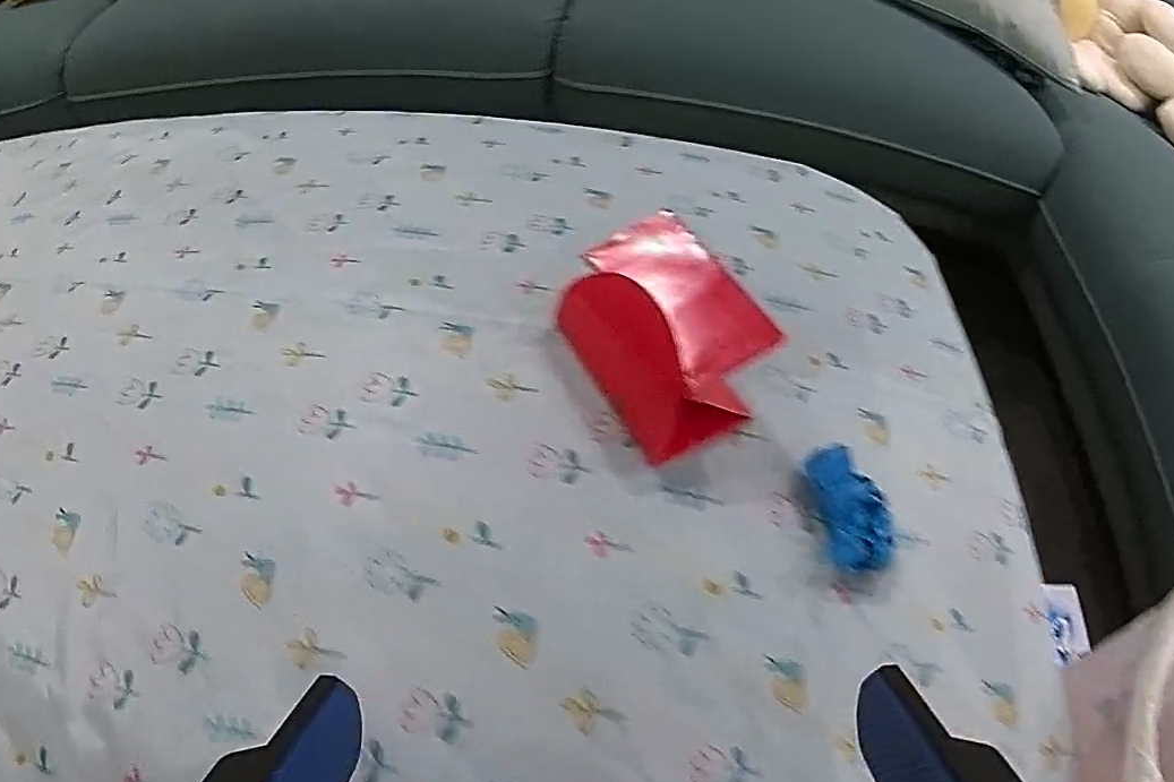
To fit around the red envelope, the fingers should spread 7.1 cm.
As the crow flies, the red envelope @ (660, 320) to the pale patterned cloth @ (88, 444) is 25.3 cm.
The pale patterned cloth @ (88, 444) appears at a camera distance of 24.5 cm.
